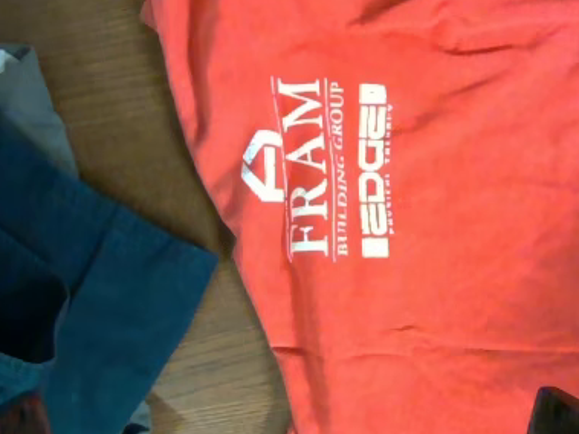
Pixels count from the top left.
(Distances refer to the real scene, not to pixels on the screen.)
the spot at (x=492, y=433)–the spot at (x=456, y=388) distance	3.4cm
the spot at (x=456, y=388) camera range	28.3cm
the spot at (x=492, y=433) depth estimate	28.2cm
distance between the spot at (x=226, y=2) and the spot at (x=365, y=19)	7.8cm
